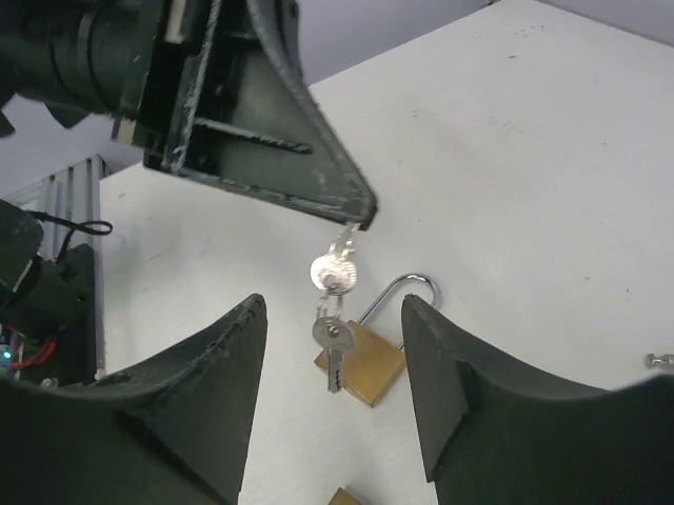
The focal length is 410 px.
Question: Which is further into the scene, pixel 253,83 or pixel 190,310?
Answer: pixel 190,310

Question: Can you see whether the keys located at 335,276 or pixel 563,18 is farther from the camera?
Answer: pixel 563,18

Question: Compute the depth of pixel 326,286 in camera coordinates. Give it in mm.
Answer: 170

